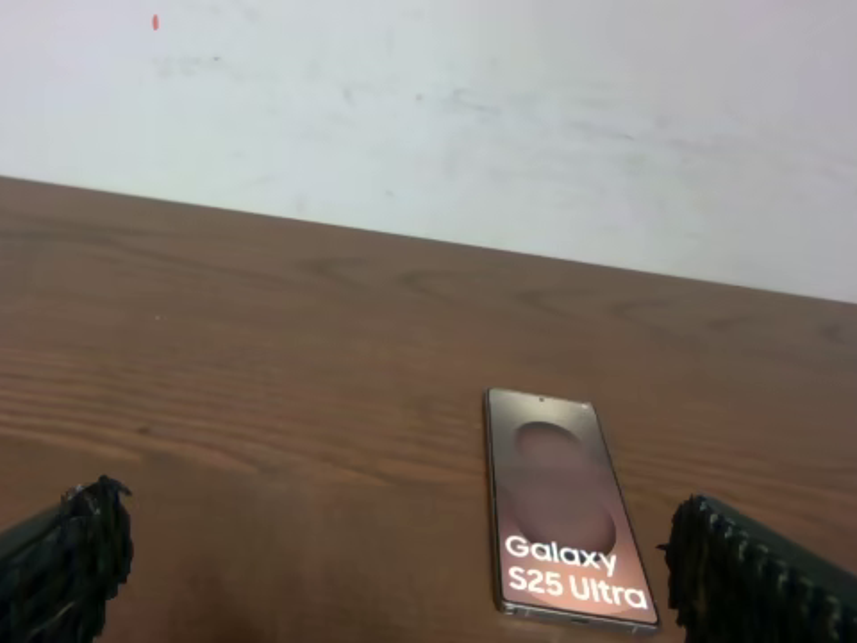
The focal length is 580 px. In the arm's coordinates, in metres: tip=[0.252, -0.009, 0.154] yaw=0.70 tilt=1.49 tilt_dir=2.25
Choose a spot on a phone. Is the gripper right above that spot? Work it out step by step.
Phone: at (568, 561)
Spot straight below the gripper: below the image
Error right in the image ≈ 0.116 m
Error up in the image ≈ 0.127 m
Image right, in the arm's axes = (cos(yaw), sin(yaw)) = (cos(0.70), sin(0.70)) = (0.765, 0.644)
Image up, in the arm's axes = (-sin(yaw), cos(yaw)) = (-0.644, 0.765)
Move = error right × image right + error up × image up = 0.116 × (0.765, 0.644) + 0.127 × (-0.644, 0.765) = (0.007, 0.172) m
New position = tip + move = (0.252, -0.009) + (0.007, 0.172) = (0.259, 0.163) m
Length of the move = √(0.007² + 0.172²) = 0.172 m
Lined up (within 0.02 m)? 0.172 ≥ 0.02, so no
